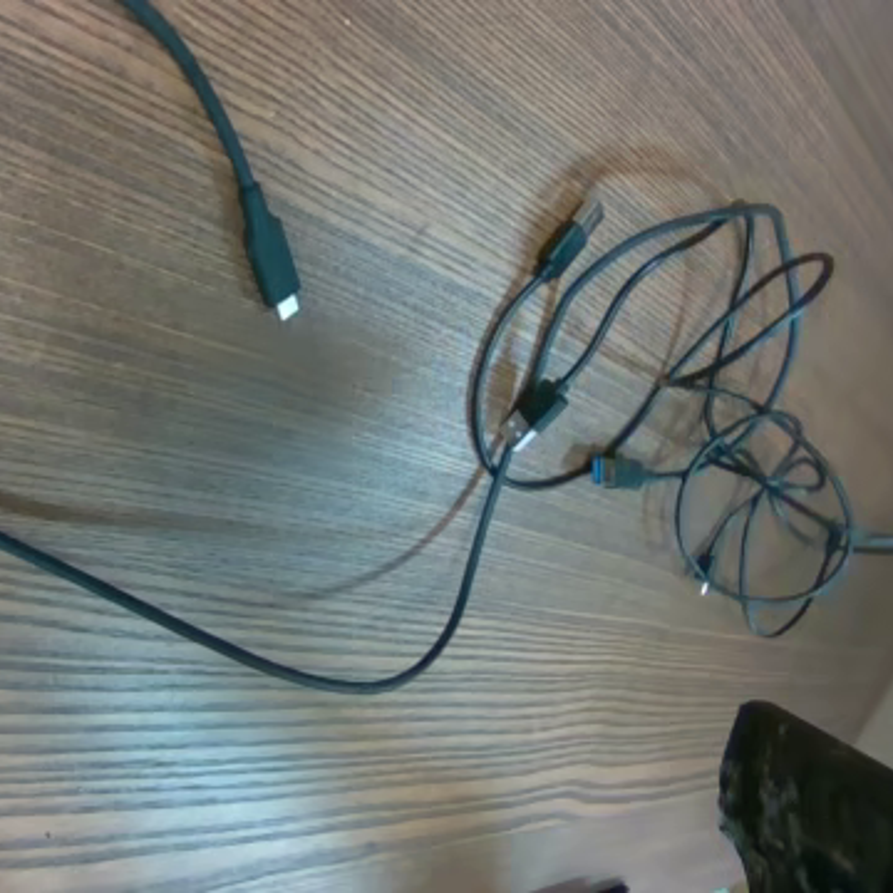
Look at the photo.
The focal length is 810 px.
Along the tool axis, the small plug at (559, 251) sits beyond the tool tip by 22.3 cm.
The left/right gap between the gripper fingers and the small plug at (559, 251) measures 7.5 cm to the right.
Measured in the wrist cam image, the small plug at (559, 251)'s vertical distance from the end effector's aim line is 0.8 cm up.
